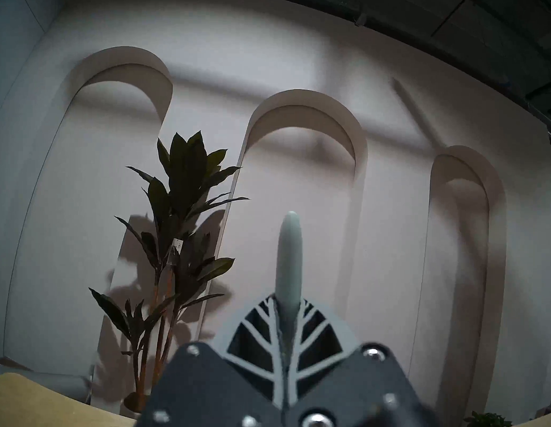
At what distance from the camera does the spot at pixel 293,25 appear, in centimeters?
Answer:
The spot at pixel 293,25 sits about 183.2 cm away.
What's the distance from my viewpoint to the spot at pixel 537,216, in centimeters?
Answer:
Estimated at 183.6 cm.
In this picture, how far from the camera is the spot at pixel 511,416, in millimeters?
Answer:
Roughly 1417 mm.
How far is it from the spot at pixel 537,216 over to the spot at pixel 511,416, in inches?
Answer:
~68.4 in
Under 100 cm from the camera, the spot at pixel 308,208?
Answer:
no
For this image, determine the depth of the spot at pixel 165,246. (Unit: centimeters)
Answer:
120.3 cm or so.
